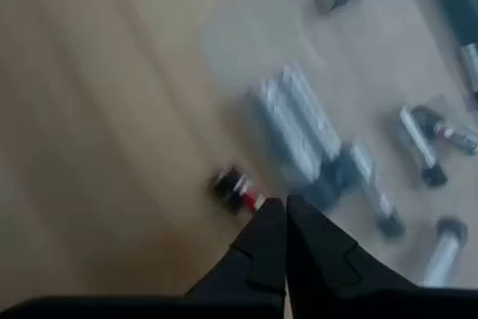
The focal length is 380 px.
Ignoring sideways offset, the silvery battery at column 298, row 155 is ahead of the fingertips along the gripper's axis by 2 centimetres.
